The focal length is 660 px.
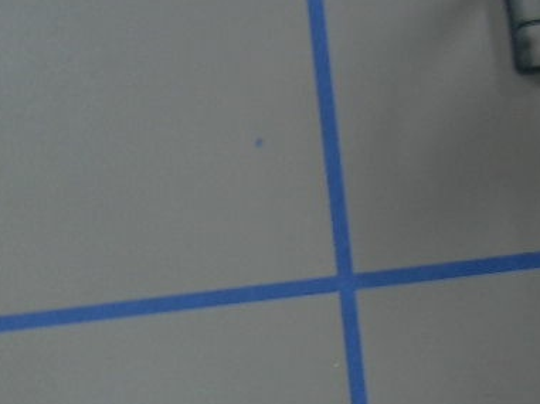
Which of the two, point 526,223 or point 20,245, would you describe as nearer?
point 526,223

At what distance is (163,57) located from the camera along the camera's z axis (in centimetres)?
42.4

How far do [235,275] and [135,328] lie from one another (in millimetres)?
71

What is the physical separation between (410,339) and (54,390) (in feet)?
0.74

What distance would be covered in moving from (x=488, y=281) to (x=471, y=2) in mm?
171

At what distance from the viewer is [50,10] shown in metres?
0.43

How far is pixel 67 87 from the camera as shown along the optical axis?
0.43 m

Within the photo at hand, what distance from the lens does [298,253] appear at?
1.338 feet

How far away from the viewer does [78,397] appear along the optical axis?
421 mm

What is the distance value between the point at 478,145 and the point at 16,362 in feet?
1.05

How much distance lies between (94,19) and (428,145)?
224mm

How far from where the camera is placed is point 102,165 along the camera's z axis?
426 millimetres

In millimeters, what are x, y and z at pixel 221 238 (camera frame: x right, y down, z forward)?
(-30, 23, 414)

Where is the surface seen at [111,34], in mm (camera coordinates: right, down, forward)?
(-99, -104, 429)

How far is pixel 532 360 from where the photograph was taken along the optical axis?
1.267ft

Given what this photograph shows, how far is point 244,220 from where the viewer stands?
1.355 ft

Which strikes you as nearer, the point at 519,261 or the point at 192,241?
the point at 519,261

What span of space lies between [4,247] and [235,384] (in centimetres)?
17.0

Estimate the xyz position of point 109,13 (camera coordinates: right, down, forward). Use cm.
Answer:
(-10.0, -11.8, 43.0)

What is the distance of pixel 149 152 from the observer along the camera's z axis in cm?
42.3
